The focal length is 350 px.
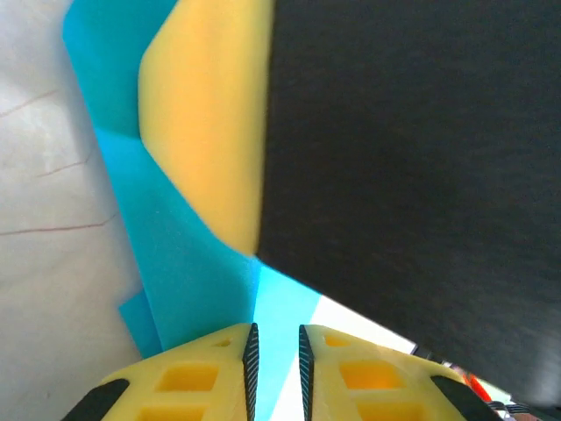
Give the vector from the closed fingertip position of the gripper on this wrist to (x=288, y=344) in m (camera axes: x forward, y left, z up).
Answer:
(0.026, -0.004, -0.011)

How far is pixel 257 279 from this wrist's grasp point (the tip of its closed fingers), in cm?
1.8

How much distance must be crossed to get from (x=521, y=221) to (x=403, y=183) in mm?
11

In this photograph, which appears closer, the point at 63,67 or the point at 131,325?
the point at 63,67

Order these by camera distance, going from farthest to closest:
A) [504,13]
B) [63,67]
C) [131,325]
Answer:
[131,325]
[63,67]
[504,13]

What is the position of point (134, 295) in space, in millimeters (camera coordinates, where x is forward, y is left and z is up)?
(73, 30, -18)

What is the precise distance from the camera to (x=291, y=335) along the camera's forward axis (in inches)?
4.68

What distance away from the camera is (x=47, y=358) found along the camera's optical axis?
0.206ft

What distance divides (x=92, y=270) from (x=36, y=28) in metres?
0.041

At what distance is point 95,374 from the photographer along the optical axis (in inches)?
2.80

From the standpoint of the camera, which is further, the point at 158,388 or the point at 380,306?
the point at 158,388

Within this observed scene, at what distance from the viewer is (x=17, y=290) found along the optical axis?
56mm

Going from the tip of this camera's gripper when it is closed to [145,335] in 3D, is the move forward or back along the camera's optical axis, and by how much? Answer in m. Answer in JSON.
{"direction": "back", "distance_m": 0.017}

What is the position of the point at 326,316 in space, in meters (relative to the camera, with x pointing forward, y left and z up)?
(0.147, -0.022, -0.045)

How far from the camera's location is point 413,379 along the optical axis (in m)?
0.061

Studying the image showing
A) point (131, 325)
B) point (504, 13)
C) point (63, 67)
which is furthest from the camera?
point (131, 325)

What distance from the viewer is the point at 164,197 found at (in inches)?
2.75

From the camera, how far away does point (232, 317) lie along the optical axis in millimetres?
90

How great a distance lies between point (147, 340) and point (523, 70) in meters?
0.080

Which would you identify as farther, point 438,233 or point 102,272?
point 102,272

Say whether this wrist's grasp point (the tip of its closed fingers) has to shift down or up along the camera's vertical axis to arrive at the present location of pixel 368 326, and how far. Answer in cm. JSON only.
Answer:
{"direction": "down", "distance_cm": 2.9}

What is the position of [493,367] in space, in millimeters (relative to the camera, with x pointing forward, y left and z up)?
(35, -22, -16)

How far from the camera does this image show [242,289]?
3.60 inches

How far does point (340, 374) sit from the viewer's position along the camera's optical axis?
0.211 ft

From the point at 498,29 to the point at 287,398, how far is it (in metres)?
0.146

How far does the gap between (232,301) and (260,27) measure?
0.071 meters
